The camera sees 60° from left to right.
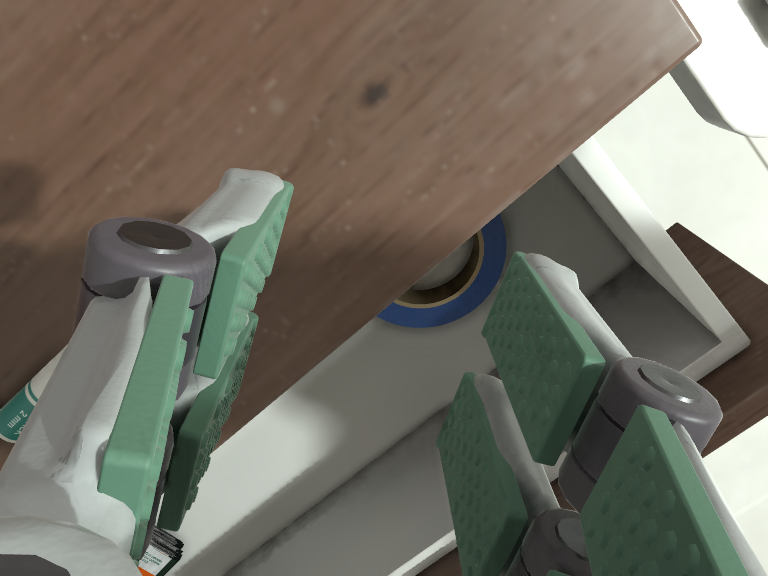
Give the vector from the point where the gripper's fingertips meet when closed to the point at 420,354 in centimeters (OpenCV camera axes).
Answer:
(3.0, 3.6, 37.0)

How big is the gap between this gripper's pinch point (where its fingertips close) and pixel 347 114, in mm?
148

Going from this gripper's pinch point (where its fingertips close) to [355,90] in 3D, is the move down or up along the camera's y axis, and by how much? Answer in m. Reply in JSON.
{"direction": "up", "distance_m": 0.088}

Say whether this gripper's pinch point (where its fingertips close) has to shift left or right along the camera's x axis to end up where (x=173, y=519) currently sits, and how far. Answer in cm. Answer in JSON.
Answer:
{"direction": "left", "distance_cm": 3.1}

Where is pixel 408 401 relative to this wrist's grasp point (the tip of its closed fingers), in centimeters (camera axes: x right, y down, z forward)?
(2.2, 7.4, 38.6)

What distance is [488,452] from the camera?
0.403 feet

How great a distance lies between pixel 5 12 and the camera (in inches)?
9.27

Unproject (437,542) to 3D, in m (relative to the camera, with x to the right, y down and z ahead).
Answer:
(0.033, 0.157, 0.408)

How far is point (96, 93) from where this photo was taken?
9.72 inches

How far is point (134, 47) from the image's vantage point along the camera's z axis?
241mm

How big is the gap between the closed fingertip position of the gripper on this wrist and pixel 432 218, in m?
0.148

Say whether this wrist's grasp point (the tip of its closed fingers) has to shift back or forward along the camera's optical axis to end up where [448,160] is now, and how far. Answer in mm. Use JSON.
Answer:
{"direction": "forward", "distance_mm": 131}

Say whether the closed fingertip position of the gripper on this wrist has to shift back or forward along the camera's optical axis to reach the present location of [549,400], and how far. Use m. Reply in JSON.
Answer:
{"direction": "back", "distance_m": 0.026}

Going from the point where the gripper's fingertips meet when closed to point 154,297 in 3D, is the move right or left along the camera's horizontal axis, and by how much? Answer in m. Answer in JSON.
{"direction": "left", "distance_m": 0.025}

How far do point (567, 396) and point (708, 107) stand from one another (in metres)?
0.449

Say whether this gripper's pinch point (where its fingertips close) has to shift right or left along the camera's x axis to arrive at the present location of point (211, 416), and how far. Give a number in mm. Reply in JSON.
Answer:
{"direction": "left", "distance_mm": 25}

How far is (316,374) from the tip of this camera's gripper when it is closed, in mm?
381

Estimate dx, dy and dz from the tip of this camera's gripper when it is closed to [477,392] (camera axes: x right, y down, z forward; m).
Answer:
(0.023, 0.008, 0.013)

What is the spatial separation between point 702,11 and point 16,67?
408 millimetres

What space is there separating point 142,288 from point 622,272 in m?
0.447
